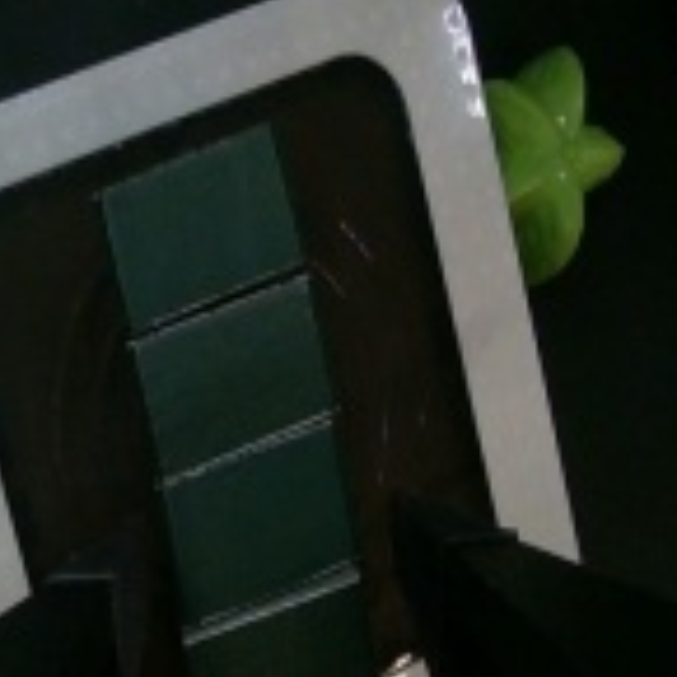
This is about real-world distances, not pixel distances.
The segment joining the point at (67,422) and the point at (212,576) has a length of 2.5 inches.
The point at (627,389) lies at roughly 9.9 inches from the camera.
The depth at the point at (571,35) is 9.8 inches.
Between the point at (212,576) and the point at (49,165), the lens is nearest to the point at (212,576).
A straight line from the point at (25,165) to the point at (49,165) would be 0.2 inches long.
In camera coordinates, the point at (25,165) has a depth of 7.1 inches.
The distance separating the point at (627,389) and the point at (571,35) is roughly 3.5 inches.
